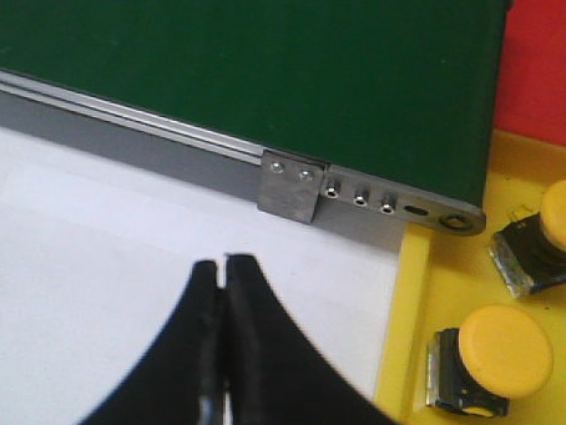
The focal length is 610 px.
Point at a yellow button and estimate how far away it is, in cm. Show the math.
Position in the image: (504, 347)
Endpoints: (476, 380), (535, 321)
Size in the image = √((535 - 476)² + (380 - 321)²) = 83 px
Actual size ≈ 3.6 cm
Depth = focal length × actual size / size in the image = 610 × 3.6 / 83 = 26.5 cm
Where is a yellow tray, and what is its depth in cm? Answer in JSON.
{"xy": [449, 277], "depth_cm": 35.2}
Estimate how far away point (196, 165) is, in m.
0.391
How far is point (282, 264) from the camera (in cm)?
35.8
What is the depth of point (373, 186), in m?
0.308
